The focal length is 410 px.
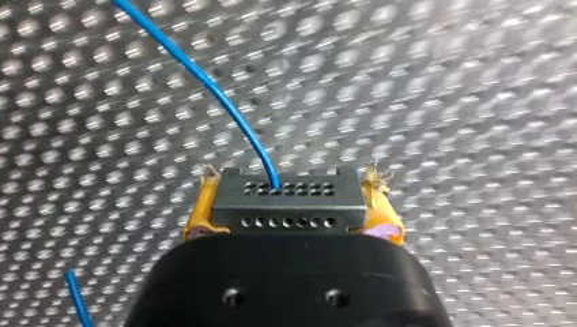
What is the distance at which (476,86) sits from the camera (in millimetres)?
231

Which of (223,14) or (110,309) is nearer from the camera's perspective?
(223,14)

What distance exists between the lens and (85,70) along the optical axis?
0.245 m

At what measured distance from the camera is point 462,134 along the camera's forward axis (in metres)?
0.245

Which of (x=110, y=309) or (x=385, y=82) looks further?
(x=110, y=309)

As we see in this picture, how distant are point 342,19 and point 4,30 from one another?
195 mm

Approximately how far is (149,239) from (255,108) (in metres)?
0.134

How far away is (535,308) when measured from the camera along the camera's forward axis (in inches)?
12.07

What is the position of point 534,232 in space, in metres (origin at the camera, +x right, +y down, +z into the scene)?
(0.162, 0.038, 0.273)

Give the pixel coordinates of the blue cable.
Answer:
[225, 102]

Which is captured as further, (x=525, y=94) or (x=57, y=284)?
(x=57, y=284)

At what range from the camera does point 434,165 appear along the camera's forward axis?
10.09 inches

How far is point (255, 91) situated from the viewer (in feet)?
0.797

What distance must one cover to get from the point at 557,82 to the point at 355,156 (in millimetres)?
117

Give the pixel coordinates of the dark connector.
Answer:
[286, 205]

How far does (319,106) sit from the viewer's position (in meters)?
0.244

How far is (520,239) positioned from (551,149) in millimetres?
67

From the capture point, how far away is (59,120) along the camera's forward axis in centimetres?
26.1

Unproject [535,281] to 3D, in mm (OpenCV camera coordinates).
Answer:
(175, 76, 293)
